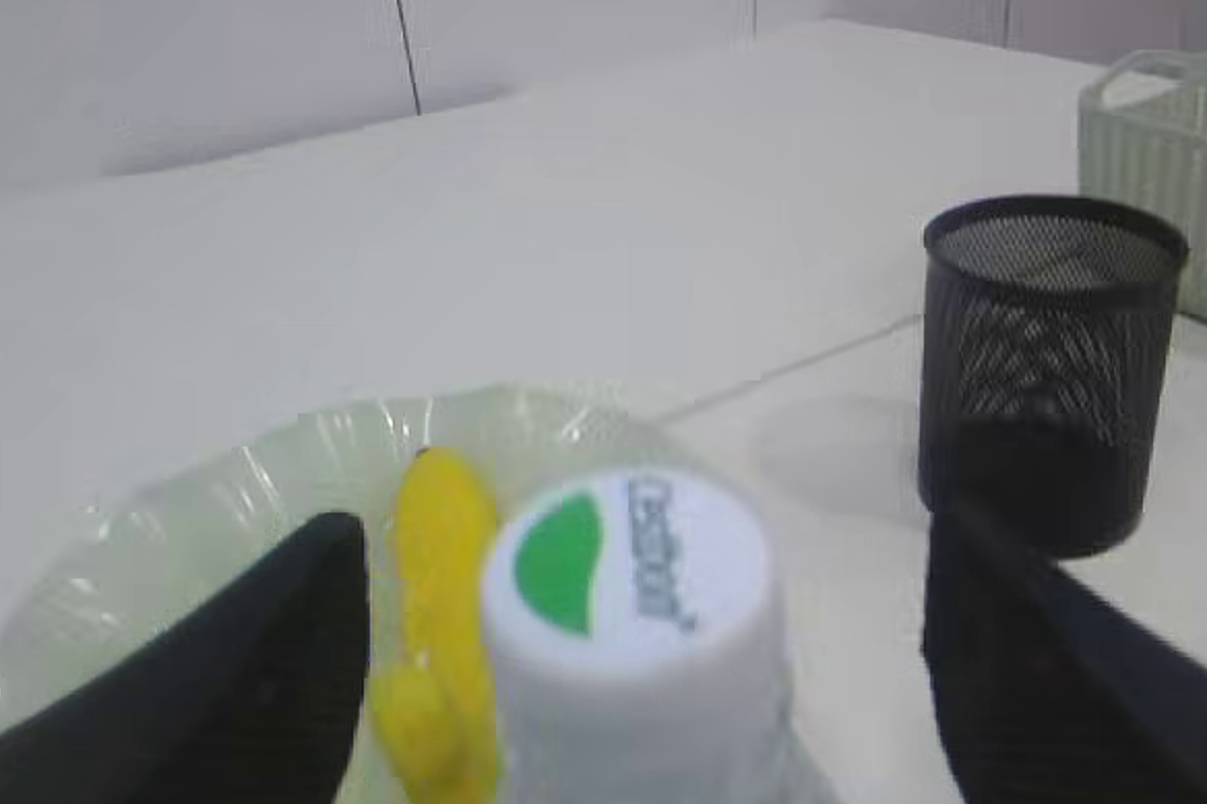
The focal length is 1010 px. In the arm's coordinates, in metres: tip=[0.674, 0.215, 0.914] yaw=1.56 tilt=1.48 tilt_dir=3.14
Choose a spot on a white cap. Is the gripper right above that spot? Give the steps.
White cap: pixel (627, 575)
Going straight down, the gripper lands at: (650, 579)
Gap right in the picture ≈ -0.002 m
Gap up in the picture ≈ -0.014 m
Picture right, in the arm's axes = (cos(yaw), sin(yaw)) = (cos(1.56), sin(1.56)) = (0.011, 1.000)
Picture up, in the arm's axes = (-sin(yaw), cos(yaw)) = (-1.000, 0.011)
Move = gap right × picture right + gap up × picture up = -0.002 × (0.011, 1.000) + (-0.014) × (-1.000, 0.011) = (0.014, -0.002) m
New position = tip + move = (0.674, 0.215) + (0.014, -0.002) = (0.688, 0.213) m
Distance to move = √(0.014² + (-0.002)²) = 0.014 m
Lined up (within 0.02 m)? 0.014 < 0.02, so yes
